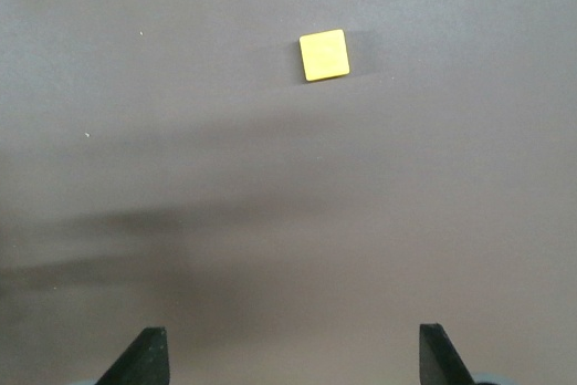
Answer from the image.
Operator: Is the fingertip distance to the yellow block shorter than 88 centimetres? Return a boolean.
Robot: true
